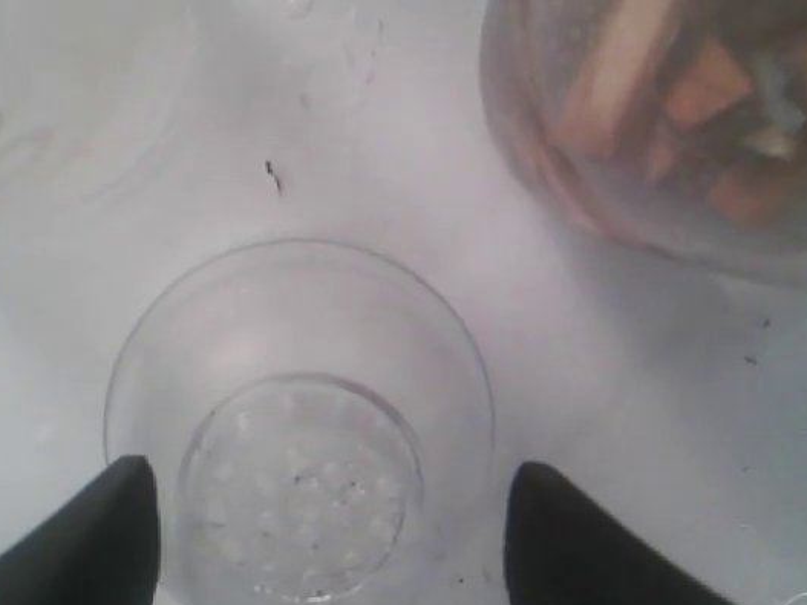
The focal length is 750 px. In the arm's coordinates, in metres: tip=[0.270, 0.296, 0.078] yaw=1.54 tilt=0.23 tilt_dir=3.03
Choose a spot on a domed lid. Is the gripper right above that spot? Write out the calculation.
Domed lid: at (297, 454)
Where the gripper would land: (323, 436)
Offset right in the image ≈ -0.006 m
Offset up in the image ≈ -0.004 m
Image right, in the arm's axes = (cos(yaw), sin(yaw)) = (cos(1.54), sin(1.54)) = (0.031, 1.000)
Image up, in the arm's axes = (-sin(yaw), cos(yaw)) = (-1.000, 0.031)
Move = offset right × image right + offset up × image up = -0.006 × (0.031, 1.000) + (-0.004) × (-1.000, 0.031) = (0.004, -0.006) m
Goal = tip + move = (0.270, 0.296) + (0.004, -0.006) = (0.274, 0.290) m
Distance to move = √(0.004² + (-0.006)²) = 0.007 m
Lined up (within 0.02 m)? 0.007 < 0.02, so yes
